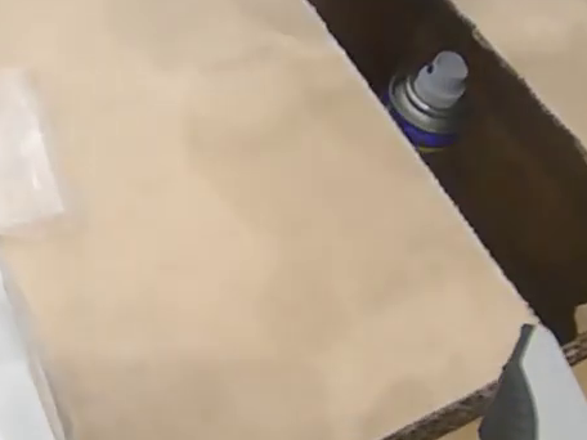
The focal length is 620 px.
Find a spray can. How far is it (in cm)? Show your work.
Pixel: (424, 100)
Edge pixels: (418, 69), (455, 135)
Size in the image = sqrt((455 - 418)^2 + (135 - 69)^2) = 76 px
Actual size: about 3.6 cm
Depth = focal length * actual size / size in the image = 620 * 3.6 / 76 = 29.4 cm
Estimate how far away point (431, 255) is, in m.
0.173
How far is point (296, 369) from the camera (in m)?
0.153
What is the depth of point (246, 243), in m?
0.165
